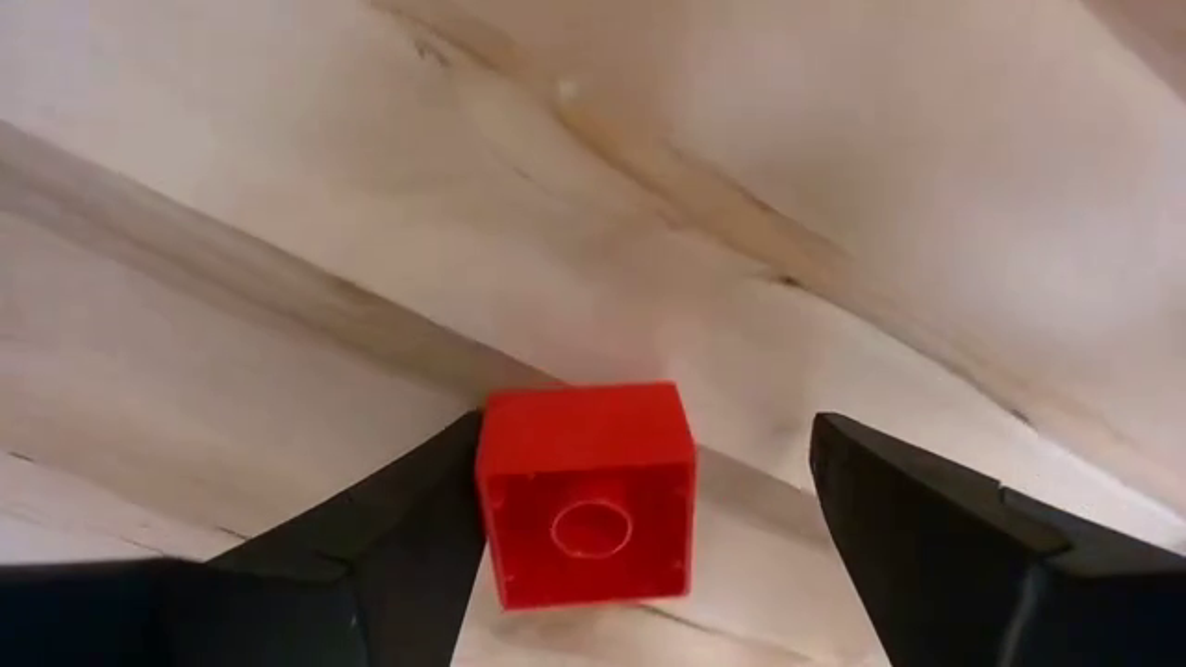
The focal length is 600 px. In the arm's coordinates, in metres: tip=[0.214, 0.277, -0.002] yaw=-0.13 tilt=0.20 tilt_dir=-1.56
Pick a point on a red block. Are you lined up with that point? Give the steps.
Red block: pixel (586, 454)
Spot straight below the gripper: (662, 438)
Gap right in the image ≈ -0.013 m
Gap up in the image ≈ 0.010 m (measured parallel to the ground, though from here the point appears below the landing spot)
Image right, in the arm's axes = (cos(yaw), sin(yaw)) = (cos(-0.13), sin(-0.13)) = (0.992, -0.130)
Image up, in the arm's axes = (-sin(yaw), cos(yaw)) = (0.130, 0.992)
Move = gap right * image right + gap up * image up = -0.013 * (0.992, -0.130) + 0.010 * (0.130, 0.992) = (-0.012, 0.012) m
New position = tip + move = (0.214, 0.277) + (-0.012, 0.012) = (0.202, 0.289) m
Distance to move = sqrt((-0.012)^2 + 0.012^2) = 0.017 m
Lined up (within 0.02 m)? 0.017 < 0.02, so yes
